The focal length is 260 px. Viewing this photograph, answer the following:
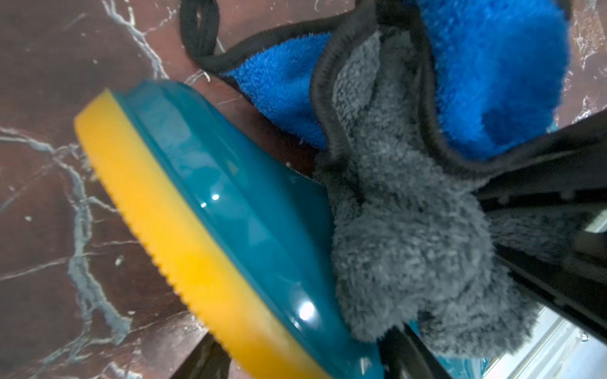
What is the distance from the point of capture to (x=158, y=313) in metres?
0.126

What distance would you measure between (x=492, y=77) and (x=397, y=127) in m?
0.028

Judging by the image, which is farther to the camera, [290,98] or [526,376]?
[526,376]

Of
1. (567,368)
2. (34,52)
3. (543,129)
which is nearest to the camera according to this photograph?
(543,129)

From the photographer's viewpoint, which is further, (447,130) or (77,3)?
(77,3)

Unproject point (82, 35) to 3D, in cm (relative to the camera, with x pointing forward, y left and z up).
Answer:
(10.9, 9.3, 6.1)

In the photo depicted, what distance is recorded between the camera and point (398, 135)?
0.257ft

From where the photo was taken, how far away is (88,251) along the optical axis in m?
0.114

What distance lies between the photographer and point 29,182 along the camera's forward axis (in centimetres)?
10.6

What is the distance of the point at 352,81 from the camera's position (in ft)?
0.280

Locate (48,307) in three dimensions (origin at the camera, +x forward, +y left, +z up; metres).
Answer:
(0.111, 0.107, -0.046)

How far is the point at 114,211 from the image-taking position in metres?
0.117

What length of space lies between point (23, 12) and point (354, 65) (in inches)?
5.18

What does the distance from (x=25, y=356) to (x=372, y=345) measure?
14.0 cm

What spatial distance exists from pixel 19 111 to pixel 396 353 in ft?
0.525

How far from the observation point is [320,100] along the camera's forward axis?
8.5 cm

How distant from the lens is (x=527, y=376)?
0.238 metres
